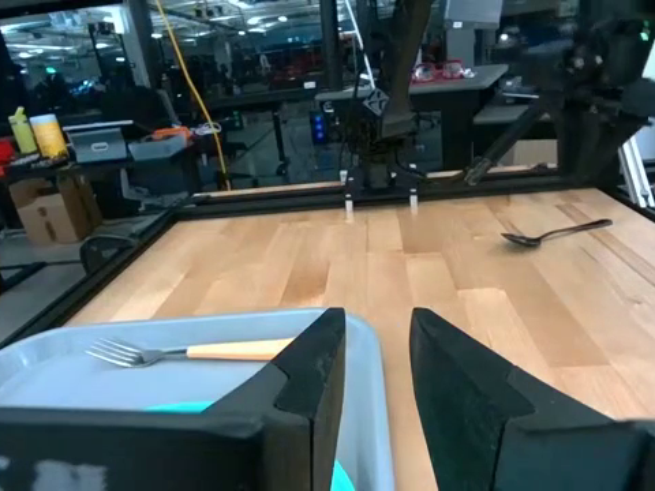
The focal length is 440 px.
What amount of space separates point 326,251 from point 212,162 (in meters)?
2.747

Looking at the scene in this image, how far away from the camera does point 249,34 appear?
355.5cm

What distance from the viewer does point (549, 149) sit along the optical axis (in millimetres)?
1031

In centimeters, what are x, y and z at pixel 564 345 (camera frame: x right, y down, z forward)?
(20.5, 8.7, 37.6)

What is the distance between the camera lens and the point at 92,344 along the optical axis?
0.446 m

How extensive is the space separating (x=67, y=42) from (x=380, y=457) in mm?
4241

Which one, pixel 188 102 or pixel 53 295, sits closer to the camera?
pixel 53 295

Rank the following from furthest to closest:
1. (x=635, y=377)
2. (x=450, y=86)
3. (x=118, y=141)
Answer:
(x=118, y=141)
(x=450, y=86)
(x=635, y=377)

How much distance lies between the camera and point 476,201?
0.756m

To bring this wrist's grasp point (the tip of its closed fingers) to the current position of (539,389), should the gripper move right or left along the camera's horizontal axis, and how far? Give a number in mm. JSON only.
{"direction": "right", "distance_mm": 20}

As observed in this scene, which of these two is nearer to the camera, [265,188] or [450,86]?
[265,188]

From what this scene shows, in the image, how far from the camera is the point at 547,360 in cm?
36.2

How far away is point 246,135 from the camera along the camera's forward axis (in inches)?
157.20

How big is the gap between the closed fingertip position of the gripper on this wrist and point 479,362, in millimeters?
37

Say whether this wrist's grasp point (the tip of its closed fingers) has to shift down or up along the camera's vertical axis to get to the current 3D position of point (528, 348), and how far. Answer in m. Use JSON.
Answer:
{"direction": "down", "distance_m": 0.070}

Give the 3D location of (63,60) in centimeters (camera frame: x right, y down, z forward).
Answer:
(-212.0, -148.3, 355.5)

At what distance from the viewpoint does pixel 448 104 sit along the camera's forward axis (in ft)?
3.841

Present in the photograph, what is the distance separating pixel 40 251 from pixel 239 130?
6.339ft

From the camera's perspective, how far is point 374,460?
269mm

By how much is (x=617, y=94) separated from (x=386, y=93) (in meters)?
0.348

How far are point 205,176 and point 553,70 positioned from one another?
279.1cm

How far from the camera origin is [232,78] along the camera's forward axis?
3.670 m

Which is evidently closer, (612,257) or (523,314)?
(523,314)

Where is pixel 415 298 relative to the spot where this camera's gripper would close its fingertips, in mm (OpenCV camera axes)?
(84, 38, 372)

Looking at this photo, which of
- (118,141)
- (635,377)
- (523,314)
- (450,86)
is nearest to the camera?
(635,377)

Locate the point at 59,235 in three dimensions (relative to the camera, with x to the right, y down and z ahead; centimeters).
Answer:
(-220.5, -8.3, 364.1)

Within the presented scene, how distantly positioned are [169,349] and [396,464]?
25.1 centimetres
